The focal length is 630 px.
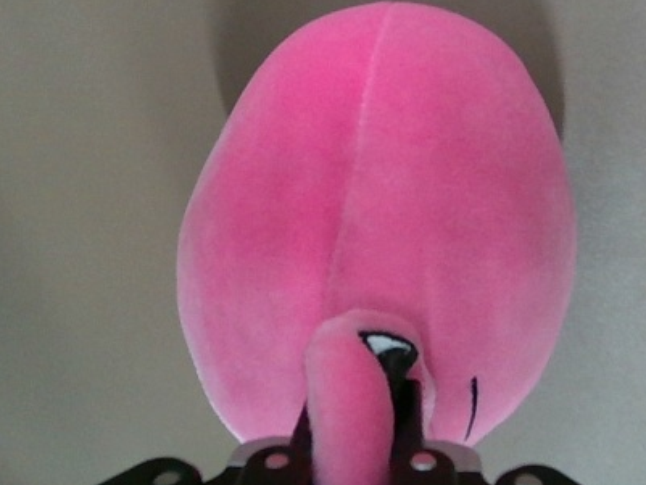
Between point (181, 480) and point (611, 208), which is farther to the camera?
point (611, 208)

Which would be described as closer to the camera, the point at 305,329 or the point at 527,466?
the point at 527,466

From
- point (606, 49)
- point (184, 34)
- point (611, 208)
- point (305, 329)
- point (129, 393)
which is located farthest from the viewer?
point (129, 393)

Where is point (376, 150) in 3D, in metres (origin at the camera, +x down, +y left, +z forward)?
(-0.025, -0.015, 0.167)

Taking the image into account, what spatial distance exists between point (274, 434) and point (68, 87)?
21.6 centimetres

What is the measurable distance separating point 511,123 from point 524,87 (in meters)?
0.020

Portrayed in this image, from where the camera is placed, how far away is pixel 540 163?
0.580ft

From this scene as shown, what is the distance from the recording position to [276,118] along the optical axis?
0.180m

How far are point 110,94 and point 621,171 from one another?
0.769ft

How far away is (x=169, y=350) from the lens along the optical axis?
40.1 cm

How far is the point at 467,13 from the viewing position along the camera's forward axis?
0.741ft

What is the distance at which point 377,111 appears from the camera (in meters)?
0.170

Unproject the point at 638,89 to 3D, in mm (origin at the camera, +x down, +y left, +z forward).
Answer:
(-57, -118, 218)

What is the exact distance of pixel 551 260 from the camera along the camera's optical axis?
0.580ft

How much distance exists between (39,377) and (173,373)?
0.116 m

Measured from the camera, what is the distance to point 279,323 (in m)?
0.169

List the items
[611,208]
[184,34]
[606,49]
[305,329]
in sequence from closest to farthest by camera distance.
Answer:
[305,329]
[606,49]
[611,208]
[184,34]

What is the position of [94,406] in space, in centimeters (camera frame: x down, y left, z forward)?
(11.4, 15.7, 46.4)

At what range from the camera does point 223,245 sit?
0.181m

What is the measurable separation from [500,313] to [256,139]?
84 mm

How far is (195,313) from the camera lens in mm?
190

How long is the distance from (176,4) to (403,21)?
127 millimetres

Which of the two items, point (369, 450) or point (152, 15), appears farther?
point (152, 15)
